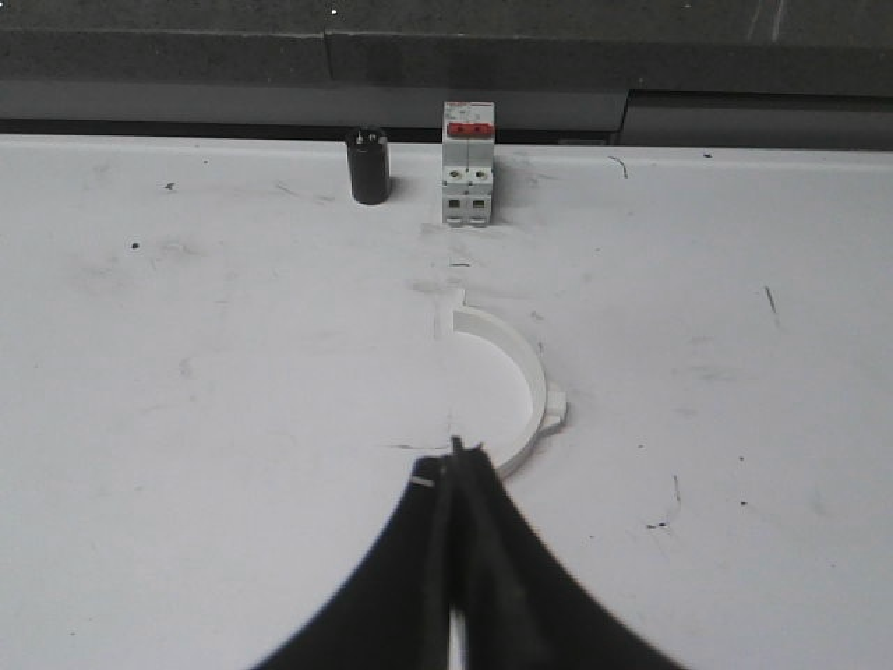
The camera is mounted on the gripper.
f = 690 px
Q1. For my lab report, what is the width of the black cylinder?
A1. ~1.1 in

Q2. Length of the breaker?
A2. ~3.3 in

Q3. How wide is the breaker from the gripper's point of view?
A3. ~1.4 in

Q4. Compute the real length of the black cylinder.
A4. ~2.2 in

